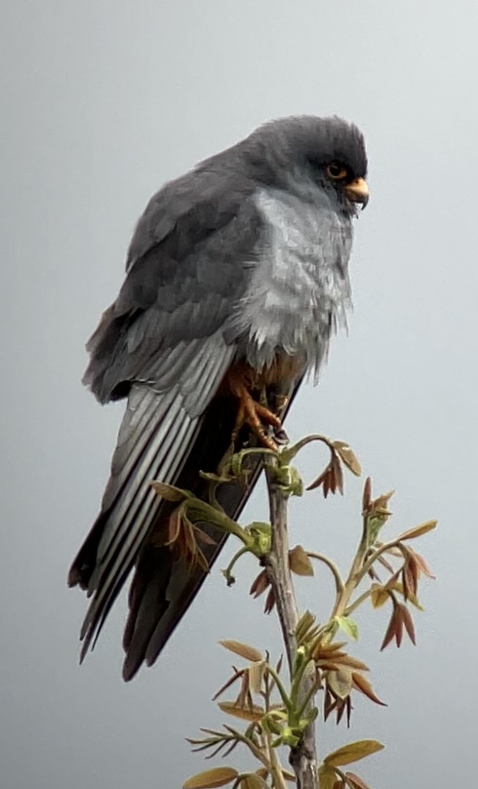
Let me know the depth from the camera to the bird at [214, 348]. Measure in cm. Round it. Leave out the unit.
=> 74
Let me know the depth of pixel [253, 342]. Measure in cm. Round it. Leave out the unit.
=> 74
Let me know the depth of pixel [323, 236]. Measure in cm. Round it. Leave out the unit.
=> 77
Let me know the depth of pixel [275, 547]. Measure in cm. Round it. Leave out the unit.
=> 66
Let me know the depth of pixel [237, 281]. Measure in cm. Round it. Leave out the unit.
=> 75
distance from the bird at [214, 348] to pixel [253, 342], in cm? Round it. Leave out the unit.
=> 2
